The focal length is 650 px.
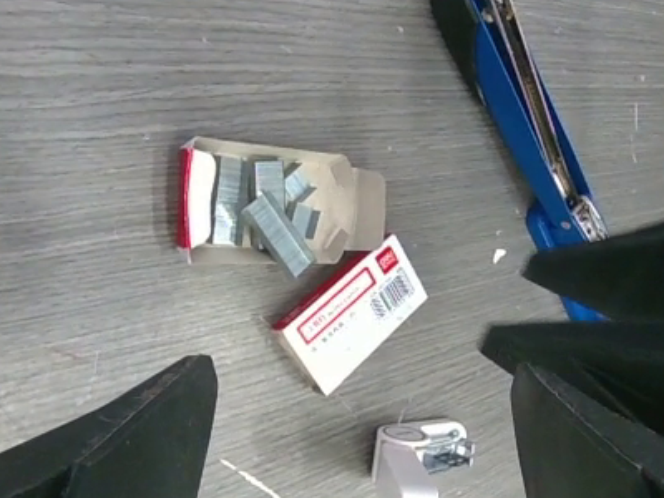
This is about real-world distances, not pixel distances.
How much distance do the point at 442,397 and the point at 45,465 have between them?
0.280 metres

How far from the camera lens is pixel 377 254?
28.4 centimetres

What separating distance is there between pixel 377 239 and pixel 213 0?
0.117 meters

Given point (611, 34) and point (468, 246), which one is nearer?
point (468, 246)

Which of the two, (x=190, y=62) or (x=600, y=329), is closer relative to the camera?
(x=600, y=329)

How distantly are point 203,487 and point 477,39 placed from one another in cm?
23.1

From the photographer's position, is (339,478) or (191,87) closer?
(191,87)

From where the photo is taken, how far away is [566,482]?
0.102m

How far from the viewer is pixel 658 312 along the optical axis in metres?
0.245

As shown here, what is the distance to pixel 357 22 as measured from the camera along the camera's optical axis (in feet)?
0.938

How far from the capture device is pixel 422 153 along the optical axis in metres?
0.315

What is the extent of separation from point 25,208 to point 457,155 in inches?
7.84

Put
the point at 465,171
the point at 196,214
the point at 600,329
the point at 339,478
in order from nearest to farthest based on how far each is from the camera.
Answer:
the point at 600,329 → the point at 196,214 → the point at 339,478 → the point at 465,171

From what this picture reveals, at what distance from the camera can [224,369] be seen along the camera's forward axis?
10.46 inches

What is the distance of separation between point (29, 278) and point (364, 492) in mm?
187

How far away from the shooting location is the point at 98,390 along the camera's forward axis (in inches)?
9.32

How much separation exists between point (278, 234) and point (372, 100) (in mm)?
80

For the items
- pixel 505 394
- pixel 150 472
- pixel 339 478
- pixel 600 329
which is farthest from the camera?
pixel 505 394

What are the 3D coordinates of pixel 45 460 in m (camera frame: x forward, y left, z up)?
(0.087, 0.038, -0.028)

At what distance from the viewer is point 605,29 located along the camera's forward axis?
38.9cm

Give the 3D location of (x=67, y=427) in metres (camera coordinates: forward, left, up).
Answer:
(0.101, 0.041, -0.028)

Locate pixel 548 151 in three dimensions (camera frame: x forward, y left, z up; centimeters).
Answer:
(33.1, -11.1, 5.0)

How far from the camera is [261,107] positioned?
0.863 feet
